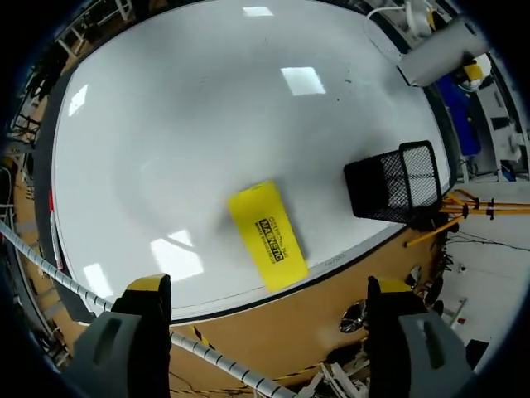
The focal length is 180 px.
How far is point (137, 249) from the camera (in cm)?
16.3
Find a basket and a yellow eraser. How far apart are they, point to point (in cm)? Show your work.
Basket: pixel (398, 174), depth ~ 12.6 cm
Yellow eraser: pixel (257, 209), depth ~ 16.4 cm
Gap across the image ~ 13.4 cm
Depth gap = 16.4 - 12.6 = 3.8 cm
Straight-line distance = sqrt(gap across the image**2 + depth gap**2) = sqrt(13.4**2 + 3.8**2) = 13.9 cm
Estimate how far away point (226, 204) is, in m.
0.184
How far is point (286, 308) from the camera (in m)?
1.022
